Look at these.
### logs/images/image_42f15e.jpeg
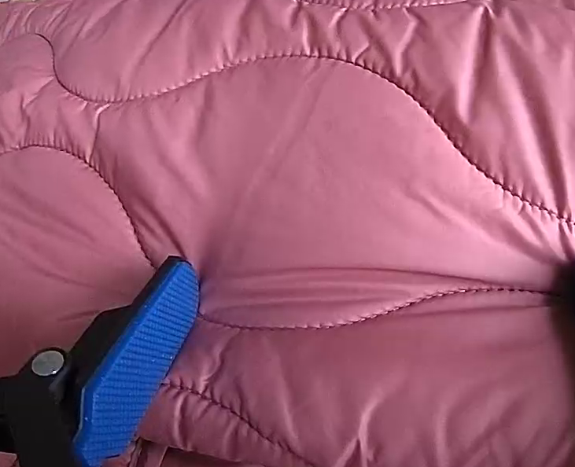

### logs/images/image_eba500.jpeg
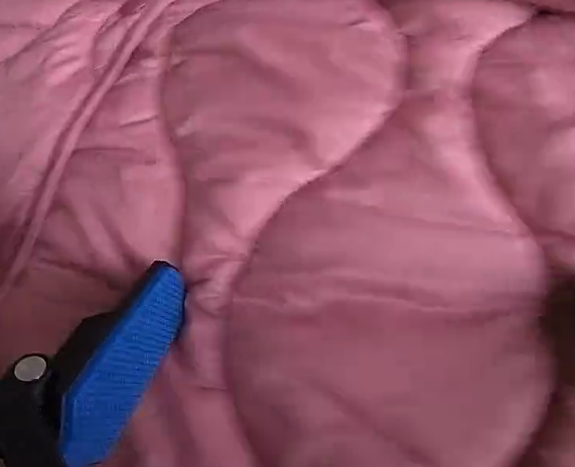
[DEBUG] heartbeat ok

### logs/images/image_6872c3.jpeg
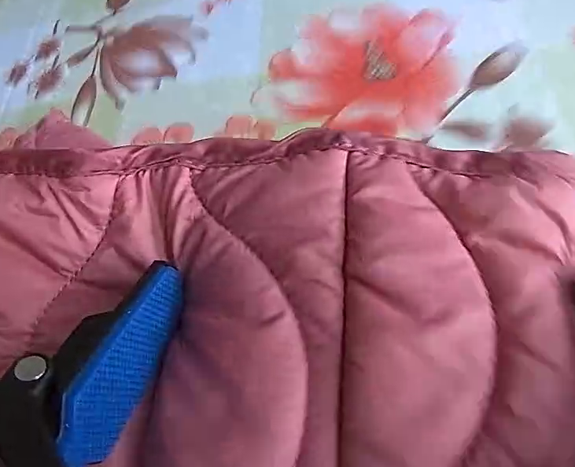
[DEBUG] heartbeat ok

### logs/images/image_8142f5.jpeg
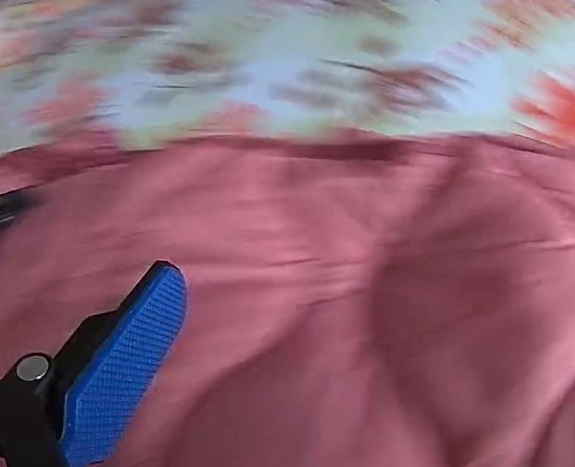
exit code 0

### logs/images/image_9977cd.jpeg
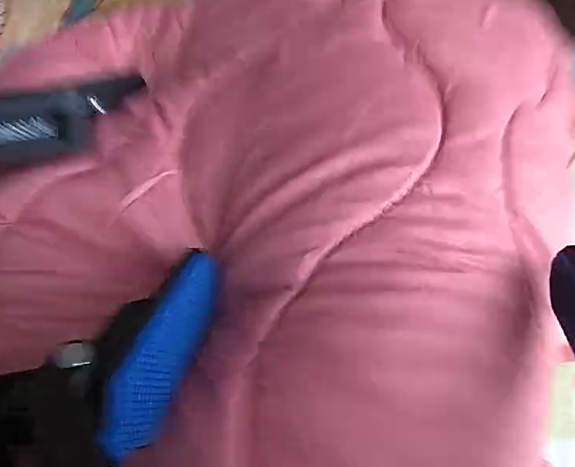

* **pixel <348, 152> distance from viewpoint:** 14.0 cm.
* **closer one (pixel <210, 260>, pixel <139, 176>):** Pixel <210, 260>.
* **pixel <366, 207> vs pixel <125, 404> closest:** Pixel <125, 404>.
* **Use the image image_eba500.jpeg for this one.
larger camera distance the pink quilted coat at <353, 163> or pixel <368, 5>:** Pixel <368, 5>.
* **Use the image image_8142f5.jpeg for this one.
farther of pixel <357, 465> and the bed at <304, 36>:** The bed at <304, 36>.
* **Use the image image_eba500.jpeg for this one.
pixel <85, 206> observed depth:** 12.8 cm.
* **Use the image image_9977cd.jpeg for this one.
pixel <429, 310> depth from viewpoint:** 12.0 cm.
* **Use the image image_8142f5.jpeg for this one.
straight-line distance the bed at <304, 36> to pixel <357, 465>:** 27.8 cm.
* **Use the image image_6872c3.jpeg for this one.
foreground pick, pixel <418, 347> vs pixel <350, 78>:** Pixel <418, 347>.
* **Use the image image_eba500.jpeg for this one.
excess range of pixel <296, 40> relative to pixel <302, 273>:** 2.8 cm.
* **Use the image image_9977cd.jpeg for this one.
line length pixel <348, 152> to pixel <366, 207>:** 1.8 cm.
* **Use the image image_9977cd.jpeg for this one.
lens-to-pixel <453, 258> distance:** 12.6 cm.
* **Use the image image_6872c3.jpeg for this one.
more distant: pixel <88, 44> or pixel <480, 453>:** Pixel <88, 44>.
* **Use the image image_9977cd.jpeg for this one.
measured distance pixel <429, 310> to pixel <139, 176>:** 9.8 cm.
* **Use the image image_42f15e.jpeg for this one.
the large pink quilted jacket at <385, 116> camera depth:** 11.0 cm.
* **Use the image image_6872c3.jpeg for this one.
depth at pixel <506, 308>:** 11.3 cm.
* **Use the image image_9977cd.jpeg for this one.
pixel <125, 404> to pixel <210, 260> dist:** 5.5 cm.
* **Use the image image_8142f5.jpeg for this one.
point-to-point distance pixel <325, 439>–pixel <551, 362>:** 8.1 cm.
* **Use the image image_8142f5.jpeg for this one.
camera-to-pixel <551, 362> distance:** 14.0 cm.
